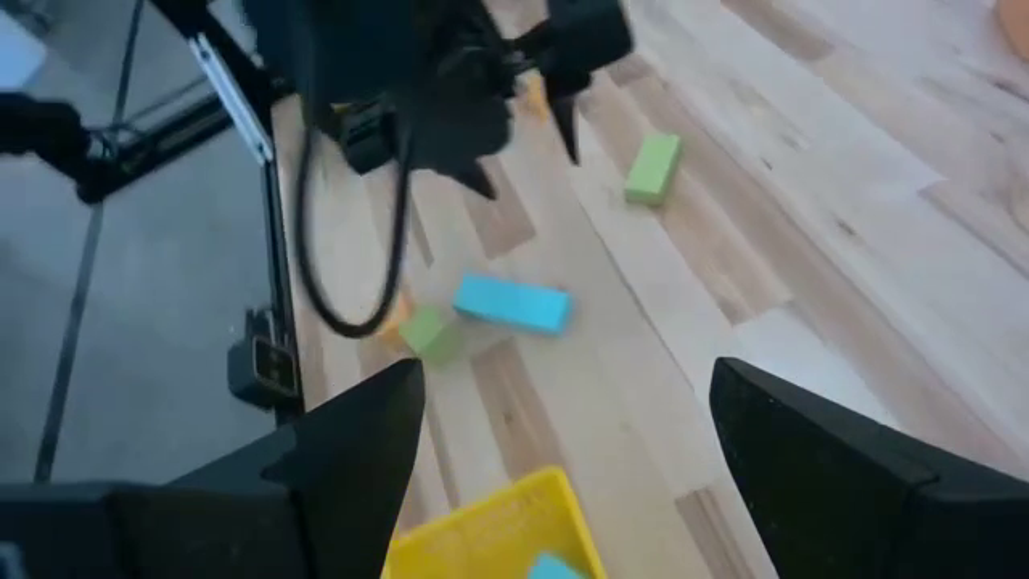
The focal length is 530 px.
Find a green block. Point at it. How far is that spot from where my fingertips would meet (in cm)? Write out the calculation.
Where the fingertips would meet: pixel (572, 382), depth ≈ 10.9 cm
Green block: pixel (651, 171), depth ≈ 41.8 cm
Forward = object depth - fingertip depth = 41.8 - 10.9 = 30.9 cm
Right of the fingertips ≈ 9.3 cm
Down from the fingertips ≈ -11.6 cm
Total distance = √(forward² + right² + down²) = √(30.9² + 9.3² + (-11.6)²) = 34.3 cm
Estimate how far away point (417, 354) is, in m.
0.384
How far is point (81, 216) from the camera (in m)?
2.471
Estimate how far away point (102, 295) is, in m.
2.090
